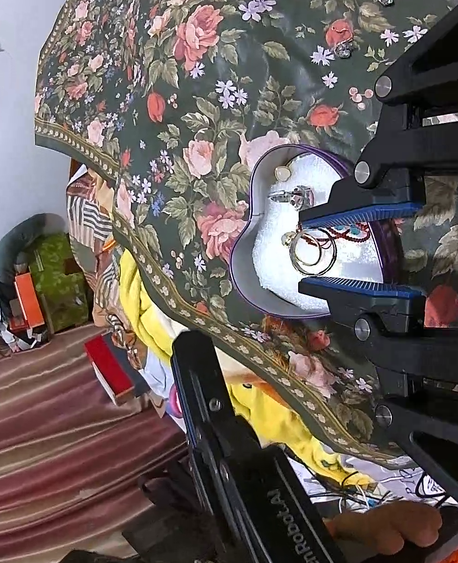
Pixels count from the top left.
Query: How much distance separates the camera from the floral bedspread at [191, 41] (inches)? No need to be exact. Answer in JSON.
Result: {"answer_in": 6}
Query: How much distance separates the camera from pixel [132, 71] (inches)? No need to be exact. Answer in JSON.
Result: {"answer_in": 14}
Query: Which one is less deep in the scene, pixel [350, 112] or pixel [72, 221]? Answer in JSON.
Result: {"answer": "pixel [350, 112]"}
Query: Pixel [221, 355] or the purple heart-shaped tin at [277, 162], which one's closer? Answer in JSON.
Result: {"answer": "purple heart-shaped tin at [277, 162]"}
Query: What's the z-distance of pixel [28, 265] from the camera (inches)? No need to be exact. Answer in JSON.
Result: {"answer_in": 50}
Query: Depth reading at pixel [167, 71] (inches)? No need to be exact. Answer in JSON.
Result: {"answer_in": 7}
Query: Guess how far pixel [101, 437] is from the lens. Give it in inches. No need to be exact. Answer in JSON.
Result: {"answer_in": 52}
